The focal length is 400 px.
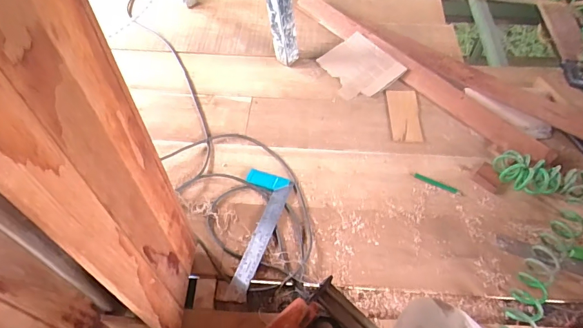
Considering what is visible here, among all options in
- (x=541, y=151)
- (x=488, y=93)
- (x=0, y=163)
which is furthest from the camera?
(x=488, y=93)

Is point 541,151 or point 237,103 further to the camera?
point 237,103

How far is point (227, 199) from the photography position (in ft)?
3.06

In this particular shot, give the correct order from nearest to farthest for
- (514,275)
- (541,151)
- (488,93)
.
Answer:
(514,275) → (541,151) → (488,93)

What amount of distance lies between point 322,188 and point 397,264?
23.8cm

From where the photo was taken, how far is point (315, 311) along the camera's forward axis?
0.71m

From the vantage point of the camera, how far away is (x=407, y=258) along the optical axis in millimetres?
844

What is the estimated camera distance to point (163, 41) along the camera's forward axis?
1191 mm

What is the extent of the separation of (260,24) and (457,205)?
78.6 centimetres

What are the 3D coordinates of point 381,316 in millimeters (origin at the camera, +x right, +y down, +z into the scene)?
(178, 302, 800)

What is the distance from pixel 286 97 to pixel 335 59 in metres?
0.19

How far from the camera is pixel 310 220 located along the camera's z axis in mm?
897

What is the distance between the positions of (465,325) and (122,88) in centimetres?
52.2

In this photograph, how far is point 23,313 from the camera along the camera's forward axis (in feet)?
1.61

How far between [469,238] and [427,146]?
25.0 centimetres

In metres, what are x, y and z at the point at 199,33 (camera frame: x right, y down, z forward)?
(-0.284, -0.403, 1.246)

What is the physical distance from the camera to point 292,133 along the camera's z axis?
3.399 ft

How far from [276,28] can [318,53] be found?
0.17 m

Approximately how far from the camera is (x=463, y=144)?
990 millimetres

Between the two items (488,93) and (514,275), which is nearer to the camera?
(514,275)

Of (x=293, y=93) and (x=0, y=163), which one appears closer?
(x=0, y=163)

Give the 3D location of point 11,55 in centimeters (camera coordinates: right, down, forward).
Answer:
(-21.0, -8.1, 30.4)

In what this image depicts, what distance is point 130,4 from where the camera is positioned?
1329 mm
